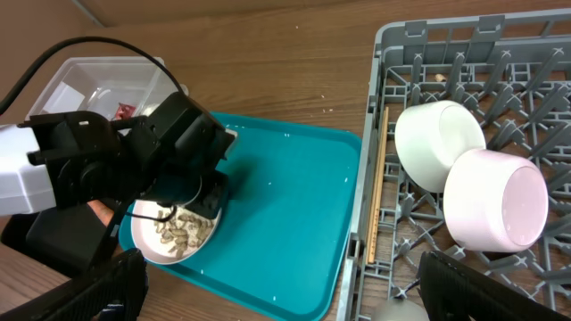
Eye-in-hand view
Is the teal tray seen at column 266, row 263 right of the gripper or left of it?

left

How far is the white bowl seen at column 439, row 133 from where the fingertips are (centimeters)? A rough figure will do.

30 cm

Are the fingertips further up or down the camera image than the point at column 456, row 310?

up

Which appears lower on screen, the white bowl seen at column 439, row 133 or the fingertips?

the fingertips

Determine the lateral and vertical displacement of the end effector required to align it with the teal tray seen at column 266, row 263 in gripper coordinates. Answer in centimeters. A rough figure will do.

left by 3 cm, then down by 26 cm

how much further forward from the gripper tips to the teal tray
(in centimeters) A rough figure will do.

26 cm

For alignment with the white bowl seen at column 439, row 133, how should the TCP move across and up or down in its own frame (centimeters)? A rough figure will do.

right by 17 cm, then down by 4 cm

